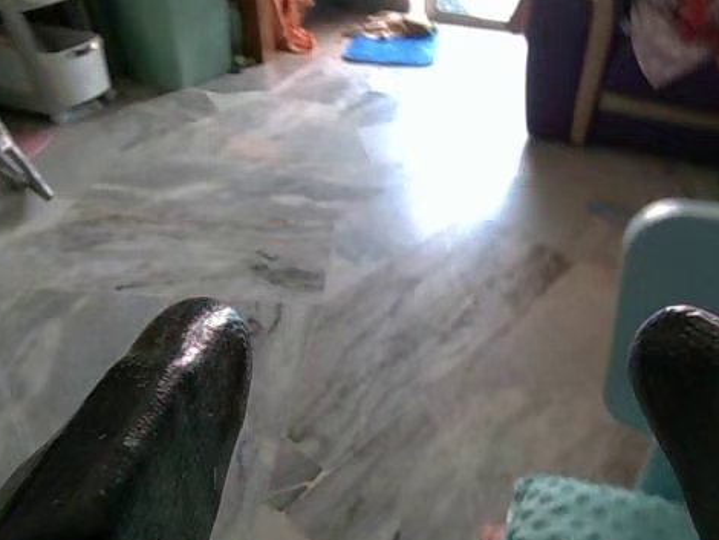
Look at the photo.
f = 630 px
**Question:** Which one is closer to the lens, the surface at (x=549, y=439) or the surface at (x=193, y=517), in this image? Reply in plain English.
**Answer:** The surface at (x=193, y=517), by the look of it.

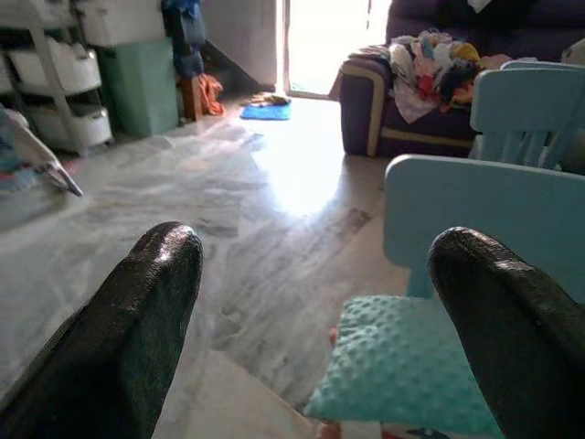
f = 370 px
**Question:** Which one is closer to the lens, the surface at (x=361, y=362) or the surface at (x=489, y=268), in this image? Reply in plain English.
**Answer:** The surface at (x=489, y=268), by the look of it.

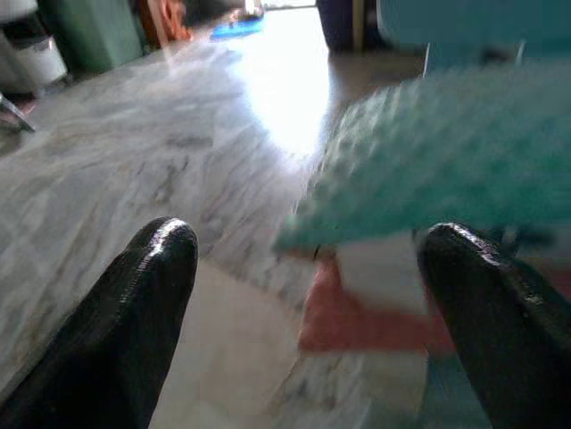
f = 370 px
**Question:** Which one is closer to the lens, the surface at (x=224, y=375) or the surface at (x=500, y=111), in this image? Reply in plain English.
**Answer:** The surface at (x=500, y=111), by the look of it.

